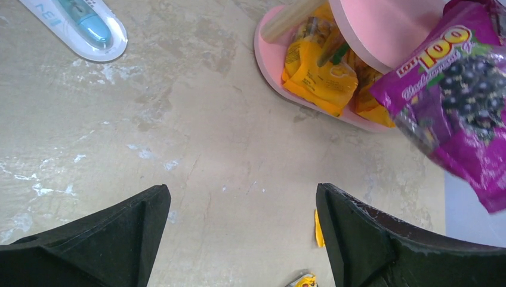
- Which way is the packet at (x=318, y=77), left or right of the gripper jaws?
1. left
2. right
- 2
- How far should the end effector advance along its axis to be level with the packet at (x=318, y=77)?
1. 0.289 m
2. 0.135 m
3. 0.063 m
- 1
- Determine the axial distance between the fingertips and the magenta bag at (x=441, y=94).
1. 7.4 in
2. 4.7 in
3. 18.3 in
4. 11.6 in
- 2
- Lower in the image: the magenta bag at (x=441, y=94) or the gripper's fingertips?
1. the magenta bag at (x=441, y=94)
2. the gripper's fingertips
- 2
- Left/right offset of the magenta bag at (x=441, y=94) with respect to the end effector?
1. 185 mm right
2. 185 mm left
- 1
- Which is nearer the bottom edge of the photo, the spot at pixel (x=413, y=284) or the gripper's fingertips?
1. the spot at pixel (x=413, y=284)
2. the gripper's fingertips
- 1
